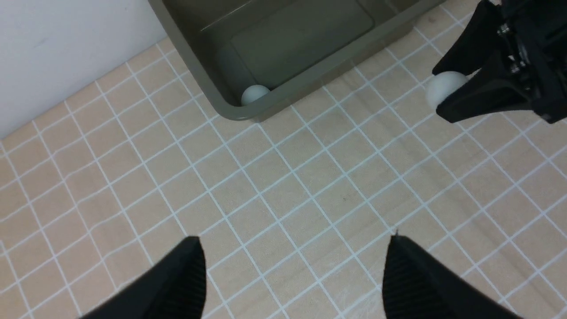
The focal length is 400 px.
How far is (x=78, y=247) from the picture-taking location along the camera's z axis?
18.09 inches

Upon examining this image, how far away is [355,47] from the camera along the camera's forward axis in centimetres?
42.2

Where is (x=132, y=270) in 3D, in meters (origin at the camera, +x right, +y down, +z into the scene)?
(-0.170, 0.117, 0.446)

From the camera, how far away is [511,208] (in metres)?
0.443

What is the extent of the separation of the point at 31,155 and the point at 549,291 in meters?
0.614

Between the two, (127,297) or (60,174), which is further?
(60,174)

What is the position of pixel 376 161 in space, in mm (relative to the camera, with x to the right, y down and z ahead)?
(108, -3, 472)

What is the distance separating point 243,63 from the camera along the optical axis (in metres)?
0.527

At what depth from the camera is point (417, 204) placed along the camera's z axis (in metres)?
0.452

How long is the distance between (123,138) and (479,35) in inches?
16.09

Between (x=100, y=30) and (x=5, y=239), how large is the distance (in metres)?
0.272

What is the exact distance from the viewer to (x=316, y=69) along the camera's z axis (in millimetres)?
414

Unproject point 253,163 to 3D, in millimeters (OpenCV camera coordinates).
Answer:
(-39, -1, 480)

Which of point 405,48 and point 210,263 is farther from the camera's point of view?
point 405,48

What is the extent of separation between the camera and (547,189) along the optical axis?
0.448 meters

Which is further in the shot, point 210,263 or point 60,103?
point 60,103

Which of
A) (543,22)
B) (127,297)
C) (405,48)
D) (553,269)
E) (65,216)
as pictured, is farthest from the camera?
(405,48)

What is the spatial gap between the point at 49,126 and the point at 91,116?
55 mm

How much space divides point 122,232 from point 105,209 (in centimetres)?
3.7

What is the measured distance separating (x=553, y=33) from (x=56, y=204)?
0.520 m

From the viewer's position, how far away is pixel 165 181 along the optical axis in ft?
1.572

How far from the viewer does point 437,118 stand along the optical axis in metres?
0.487

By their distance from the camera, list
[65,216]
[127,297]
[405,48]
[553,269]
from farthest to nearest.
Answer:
[405,48] > [65,216] > [553,269] > [127,297]
